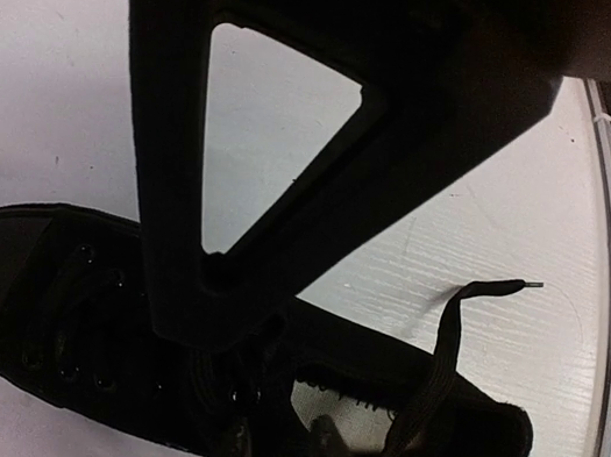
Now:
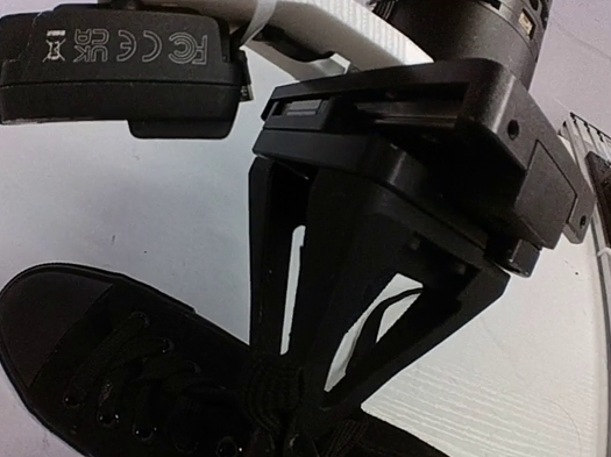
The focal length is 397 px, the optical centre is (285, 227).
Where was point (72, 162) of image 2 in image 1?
[6, 87]
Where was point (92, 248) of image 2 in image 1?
[37, 176]
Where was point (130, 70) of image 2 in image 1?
moved
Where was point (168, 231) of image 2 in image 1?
[113, 139]
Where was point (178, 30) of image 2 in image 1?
moved
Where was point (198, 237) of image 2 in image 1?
hidden
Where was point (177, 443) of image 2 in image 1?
[139, 390]
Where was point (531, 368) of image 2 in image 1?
[527, 247]
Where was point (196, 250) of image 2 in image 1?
hidden
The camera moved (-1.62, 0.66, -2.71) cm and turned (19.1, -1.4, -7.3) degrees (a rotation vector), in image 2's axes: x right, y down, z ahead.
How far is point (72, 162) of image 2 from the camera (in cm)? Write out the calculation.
Same point in image 1: (6, 87)
Lens distortion: too large to triangulate
Estimated depth ≈ 27.5 cm
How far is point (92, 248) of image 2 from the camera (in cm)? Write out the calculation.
Same point in image 1: (37, 176)
Lens distortion: too large to triangulate
Estimated depth ≈ 23.0 cm
